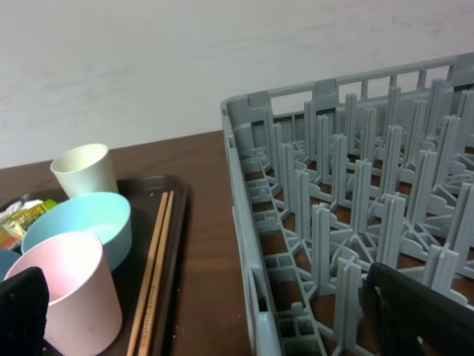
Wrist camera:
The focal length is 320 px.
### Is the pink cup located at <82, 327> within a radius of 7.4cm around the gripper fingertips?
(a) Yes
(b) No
b

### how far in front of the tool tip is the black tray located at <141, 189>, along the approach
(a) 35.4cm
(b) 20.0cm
a

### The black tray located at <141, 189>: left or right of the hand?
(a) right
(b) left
b

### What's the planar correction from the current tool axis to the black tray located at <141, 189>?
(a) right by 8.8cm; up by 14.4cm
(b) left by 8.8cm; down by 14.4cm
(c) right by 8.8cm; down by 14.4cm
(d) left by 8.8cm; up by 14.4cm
b

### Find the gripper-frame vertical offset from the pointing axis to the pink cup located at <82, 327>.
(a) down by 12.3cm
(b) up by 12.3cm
a

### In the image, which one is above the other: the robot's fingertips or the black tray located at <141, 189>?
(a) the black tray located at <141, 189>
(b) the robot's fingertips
a

